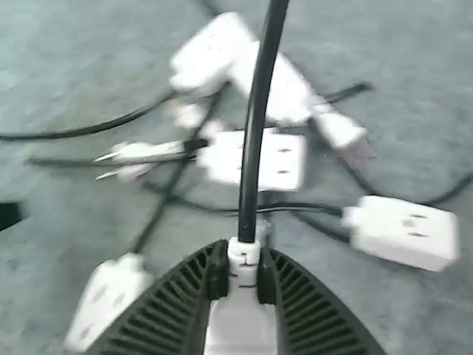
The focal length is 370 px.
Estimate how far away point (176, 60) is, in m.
0.248
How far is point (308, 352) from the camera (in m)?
0.083
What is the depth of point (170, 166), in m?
0.247
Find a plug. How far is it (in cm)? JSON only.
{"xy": [403, 232], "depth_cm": 19.8}
